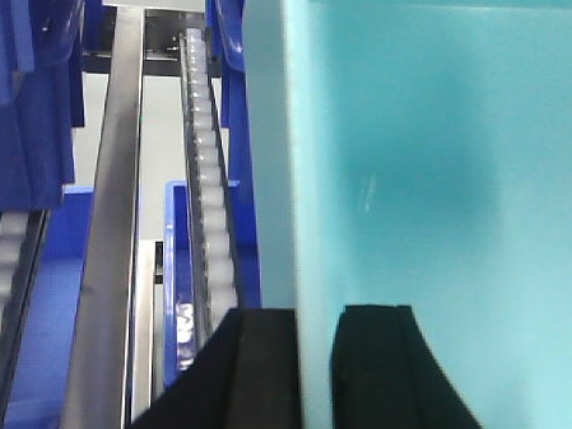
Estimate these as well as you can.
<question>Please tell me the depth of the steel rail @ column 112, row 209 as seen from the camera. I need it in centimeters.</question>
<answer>54</answer>
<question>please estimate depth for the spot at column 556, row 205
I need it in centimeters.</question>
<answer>22</answer>
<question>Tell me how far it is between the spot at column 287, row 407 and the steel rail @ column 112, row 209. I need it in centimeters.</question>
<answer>48</answer>
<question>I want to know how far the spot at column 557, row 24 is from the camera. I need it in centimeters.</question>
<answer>23</answer>
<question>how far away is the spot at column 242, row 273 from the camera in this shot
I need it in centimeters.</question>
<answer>55</answer>
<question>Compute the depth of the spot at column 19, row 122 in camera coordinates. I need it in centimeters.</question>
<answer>53</answer>
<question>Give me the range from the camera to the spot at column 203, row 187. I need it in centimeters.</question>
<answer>62</answer>
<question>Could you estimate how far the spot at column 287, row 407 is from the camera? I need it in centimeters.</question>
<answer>8</answer>
